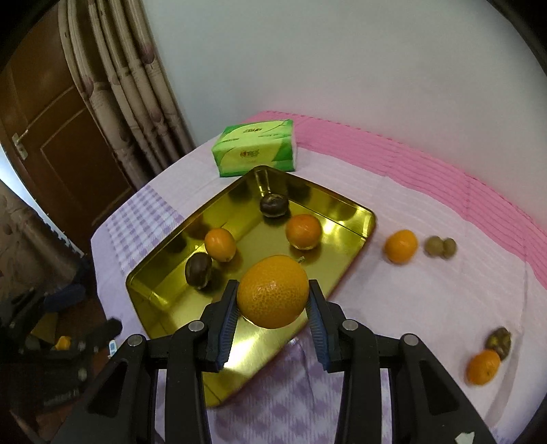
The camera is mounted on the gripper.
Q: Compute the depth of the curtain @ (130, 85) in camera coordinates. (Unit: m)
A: 0.655
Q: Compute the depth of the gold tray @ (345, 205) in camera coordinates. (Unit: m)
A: 0.216
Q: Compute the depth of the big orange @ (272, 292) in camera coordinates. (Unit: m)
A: 0.096
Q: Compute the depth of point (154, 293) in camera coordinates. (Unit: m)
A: 0.232
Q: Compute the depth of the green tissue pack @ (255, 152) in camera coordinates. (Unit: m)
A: 0.312
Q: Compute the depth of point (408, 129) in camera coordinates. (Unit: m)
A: 0.321
